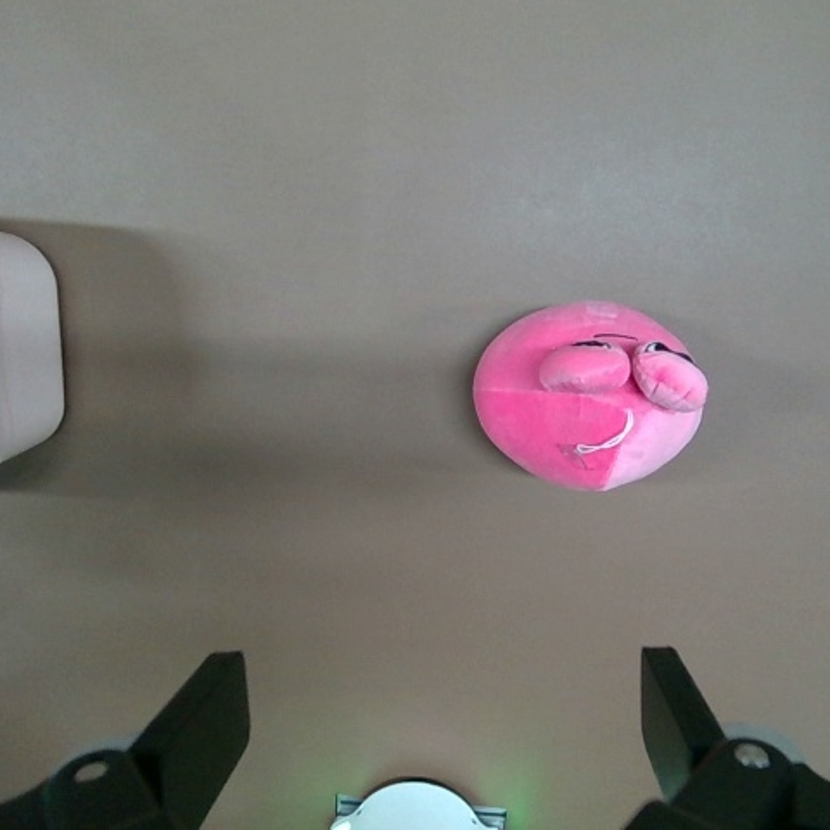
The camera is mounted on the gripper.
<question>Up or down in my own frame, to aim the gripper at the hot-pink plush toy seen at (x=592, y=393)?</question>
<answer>Up</answer>
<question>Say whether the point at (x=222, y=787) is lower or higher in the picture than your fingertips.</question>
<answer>Lower</answer>
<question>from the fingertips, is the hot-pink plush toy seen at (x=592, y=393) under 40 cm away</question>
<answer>Yes</answer>
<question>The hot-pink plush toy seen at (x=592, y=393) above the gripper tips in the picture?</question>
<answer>Yes</answer>
